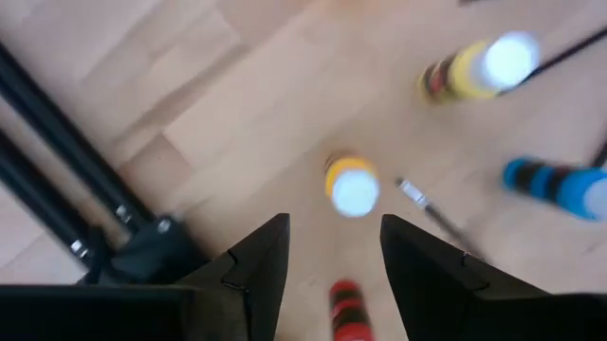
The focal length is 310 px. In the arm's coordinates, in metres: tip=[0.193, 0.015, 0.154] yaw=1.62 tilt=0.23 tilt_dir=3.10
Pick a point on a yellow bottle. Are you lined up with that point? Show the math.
Yellow bottle: at (353, 186)
Going straight down, the gripper lands at: (314, 172)
Error right in the image ≈ 0.017 m
Error up in the image ≈ 0.004 m
Image right, in the arm's axes = (cos(yaw), sin(yaw)) = (cos(1.62), sin(1.62)) = (-0.049, 0.999)
Image up, in the arm's axes = (-sin(yaw), cos(yaw)) = (-0.999, -0.049)
Move = error right × image right + error up × image up = 0.017 × (-0.049, 0.999) + 0.004 × (-0.999, -0.049) = (-0.005, 0.017) m
Target = tip + move = (0.193, 0.015) + (-0.005, 0.017) = (0.188, 0.032) m
Length of the move = √((-0.005)² + 0.017²) = 0.018 m
Lined up (within 0.02 m)? 0.018 < 0.02, so yes
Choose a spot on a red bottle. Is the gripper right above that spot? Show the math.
Red bottle: at (348, 308)
Going straight down, the gripper lands at: (314, 172)
Error right in the image ≈ 0.026 m
Error up in the image ≈ -0.107 m
Image right, in the arm's axes = (cos(yaw), sin(yaw)) = (cos(1.62), sin(1.62)) = (-0.049, 0.999)
Image up, in the arm's axes = (-sin(yaw), cos(yaw)) = (-0.999, -0.049)
Move = error right × image right + error up × image up = 0.026 × (-0.049, 0.999) + (-0.107) × (-0.999, -0.049) = (0.106, 0.031) m
Target = tip + move = (0.193, 0.015) + (0.106, 0.031) = (0.299, 0.046) m
Length of the move = √(0.106² + 0.031²) = 0.110 m
Lined up (within 0.02 m)? 0.110 ≥ 0.02, so no
